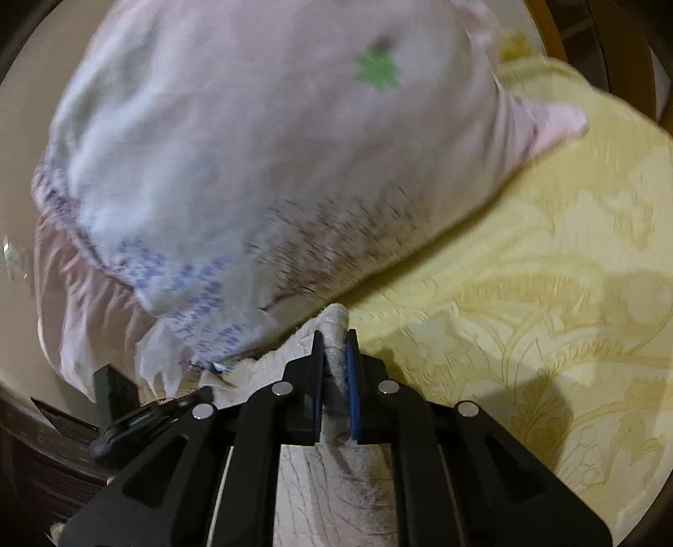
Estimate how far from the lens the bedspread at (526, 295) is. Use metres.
Maybe 0.129 m.
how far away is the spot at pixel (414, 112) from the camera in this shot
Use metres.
0.126 m or so.
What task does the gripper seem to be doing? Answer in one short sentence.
It seems to be handling a light-coloured cloth on a bed, next to a pillow.
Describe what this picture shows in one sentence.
A black two-fingered gripper holds a pale, textured cloth over a bed with a yellow patterned cover and a white pillow printed with blue and brownish plant designs.
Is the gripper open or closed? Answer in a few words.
Nearly closed, pinching cloth
